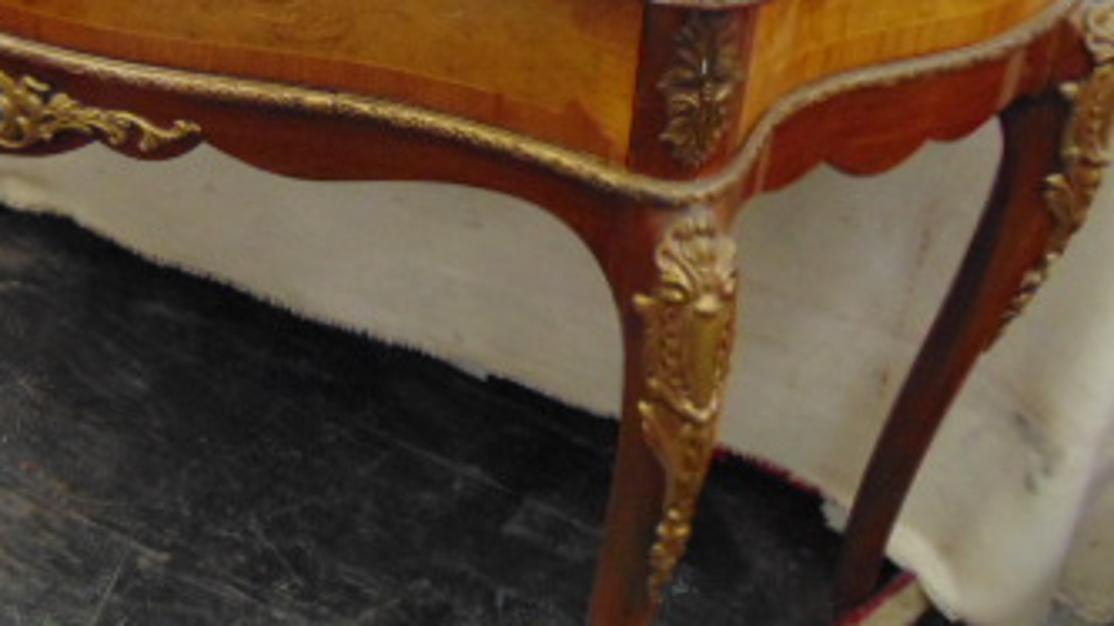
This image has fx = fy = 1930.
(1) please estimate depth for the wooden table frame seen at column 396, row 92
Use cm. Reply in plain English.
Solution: The wooden table frame seen at column 396, row 92 lies at roughly 118.6 cm from the camera.
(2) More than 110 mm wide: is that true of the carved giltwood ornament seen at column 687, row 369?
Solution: no
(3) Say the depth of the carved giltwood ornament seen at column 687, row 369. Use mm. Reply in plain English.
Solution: The carved giltwood ornament seen at column 687, row 369 sits 1156 mm from the camera.
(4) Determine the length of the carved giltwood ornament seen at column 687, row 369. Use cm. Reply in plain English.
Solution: Lengthwise, the carved giltwood ornament seen at column 687, row 369 comes in at around 23.2 cm.
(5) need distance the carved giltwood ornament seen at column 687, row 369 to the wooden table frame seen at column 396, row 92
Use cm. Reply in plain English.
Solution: The vector from the carved giltwood ornament seen at column 687, row 369 to the wooden table frame seen at column 396, row 92 has a length of 24.2 cm.
